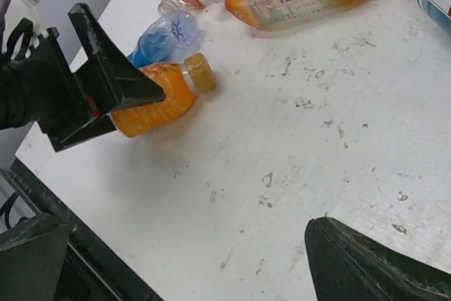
1. Give the along-axis distance from the fingertip plane to the orange bottle at (185, 79). Use mm. Roughly is fine. Just the number.
294
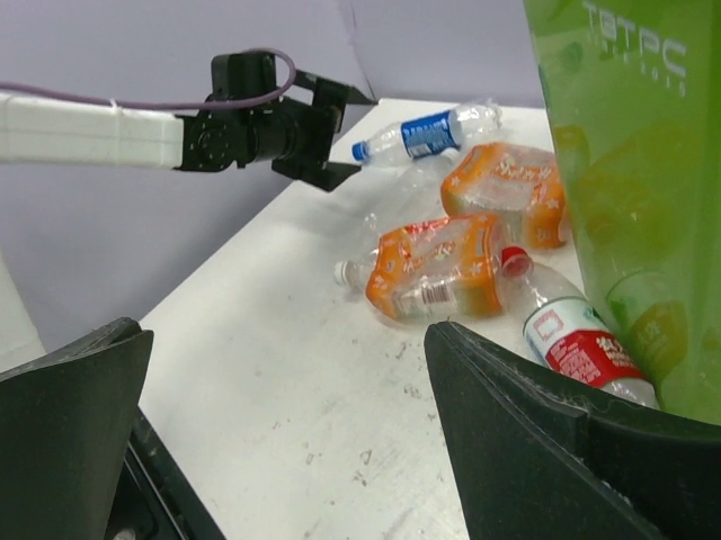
2. Give the along-axis distance from the fingertip plane to the red-labelled bottle at (572, 343). Use mm. Roughly is fine. Just the number.
118
